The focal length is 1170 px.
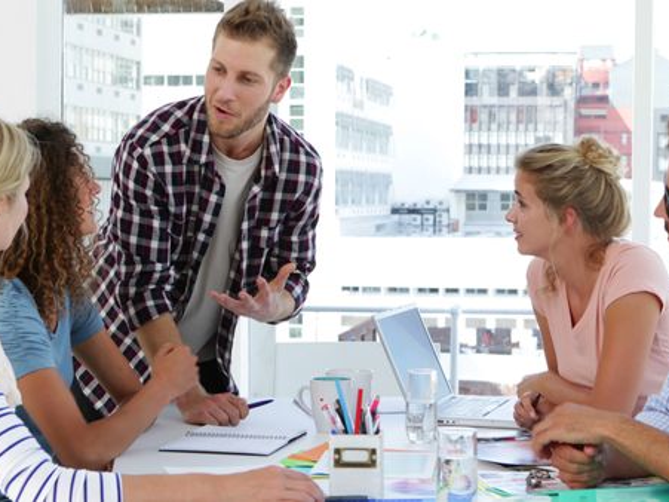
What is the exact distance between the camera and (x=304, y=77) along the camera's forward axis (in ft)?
15.7

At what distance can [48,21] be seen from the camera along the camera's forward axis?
482cm

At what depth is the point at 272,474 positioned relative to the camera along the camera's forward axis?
1682 mm

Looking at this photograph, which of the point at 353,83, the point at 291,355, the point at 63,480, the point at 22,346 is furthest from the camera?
the point at 353,83

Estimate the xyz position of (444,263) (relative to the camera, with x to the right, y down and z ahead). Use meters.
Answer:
(0.45, 0.05, 4.75)

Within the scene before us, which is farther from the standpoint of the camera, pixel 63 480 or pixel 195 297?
pixel 195 297

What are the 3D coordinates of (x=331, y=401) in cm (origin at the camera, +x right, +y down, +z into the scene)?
(-1, 31, 239)

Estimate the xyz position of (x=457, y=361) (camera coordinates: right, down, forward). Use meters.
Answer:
(0.50, 0.45, 4.71)

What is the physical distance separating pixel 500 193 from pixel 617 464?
2.79 m

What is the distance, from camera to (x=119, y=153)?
9.66 feet

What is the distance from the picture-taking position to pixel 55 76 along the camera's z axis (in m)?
4.80

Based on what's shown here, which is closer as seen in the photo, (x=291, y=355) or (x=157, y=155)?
(x=157, y=155)

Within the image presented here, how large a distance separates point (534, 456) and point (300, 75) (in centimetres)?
286

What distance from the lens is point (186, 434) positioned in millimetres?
2390

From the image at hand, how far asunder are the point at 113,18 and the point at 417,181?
142 centimetres

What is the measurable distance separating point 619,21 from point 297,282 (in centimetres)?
218

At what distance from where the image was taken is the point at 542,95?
15.3 feet

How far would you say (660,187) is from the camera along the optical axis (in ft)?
14.8

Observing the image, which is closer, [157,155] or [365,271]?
[157,155]

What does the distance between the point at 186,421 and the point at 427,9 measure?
2613 mm

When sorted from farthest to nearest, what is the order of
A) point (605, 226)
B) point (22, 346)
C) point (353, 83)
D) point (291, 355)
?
1. point (353, 83)
2. point (291, 355)
3. point (605, 226)
4. point (22, 346)

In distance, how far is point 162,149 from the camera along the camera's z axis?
2865mm

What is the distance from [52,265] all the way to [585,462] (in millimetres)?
1071
